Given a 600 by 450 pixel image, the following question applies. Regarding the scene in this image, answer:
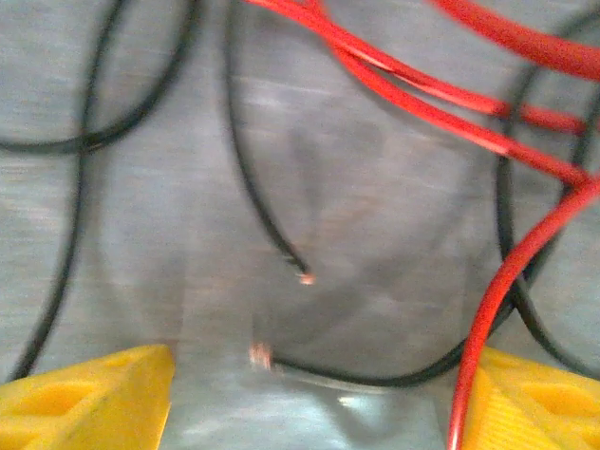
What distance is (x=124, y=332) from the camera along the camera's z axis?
3.79 inches

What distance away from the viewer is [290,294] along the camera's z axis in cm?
9.2

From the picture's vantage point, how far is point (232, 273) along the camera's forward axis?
0.092 meters

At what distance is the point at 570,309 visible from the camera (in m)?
0.089

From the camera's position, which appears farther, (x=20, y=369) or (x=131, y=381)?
(x=20, y=369)

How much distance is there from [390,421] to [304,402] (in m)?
0.023

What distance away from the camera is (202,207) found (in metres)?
0.090

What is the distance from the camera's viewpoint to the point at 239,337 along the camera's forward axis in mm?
95

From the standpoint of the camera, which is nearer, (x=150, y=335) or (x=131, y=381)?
(x=131, y=381)

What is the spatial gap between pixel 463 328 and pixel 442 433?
1.16 inches

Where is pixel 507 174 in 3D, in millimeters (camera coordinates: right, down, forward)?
(48, -12, 85)

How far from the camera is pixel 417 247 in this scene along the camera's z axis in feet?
0.292

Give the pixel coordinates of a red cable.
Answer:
(481, 341)

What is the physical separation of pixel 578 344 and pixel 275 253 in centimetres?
7.8

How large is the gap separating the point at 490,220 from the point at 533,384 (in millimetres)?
36

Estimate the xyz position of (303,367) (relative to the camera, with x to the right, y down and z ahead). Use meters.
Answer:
(0.001, 0.037, 0.095)

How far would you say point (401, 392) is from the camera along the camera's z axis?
95 millimetres
